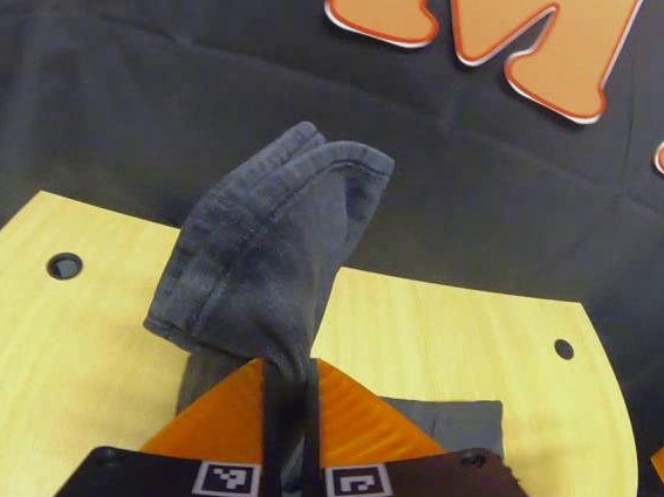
1. If you measured straight from the spot at pixel (371, 446) to the spot at pixel (302, 299) with a ruler, what would you get? [m]
About 0.076 m.
2. how far away is the spot at pixel (371, 446) from the camera in this shot
[m]
About 0.087 m.
3. How far does the camera sit from the spot at pixel (123, 230)? [m]
About 0.526 m.
4. What distance is the spot at pixel (34, 32) from the camera at? [m]
About 0.299 m.
5. Is distance camera to the spot at pixel (480, 18) smaller than 0.2 m? Return a boolean.
False
6. Is the spot at pixel (302, 299) further away from the camera than the spot at pixel (104, 372)? Return a boolean.
False
7. Check: the spot at pixel (604, 276) nearer than 0.84 m to camera? Return a boolean.
True
8. How far are the spot at pixel (123, 230) and the spot at pixel (604, 276) from each other? [m]
About 0.840 m.
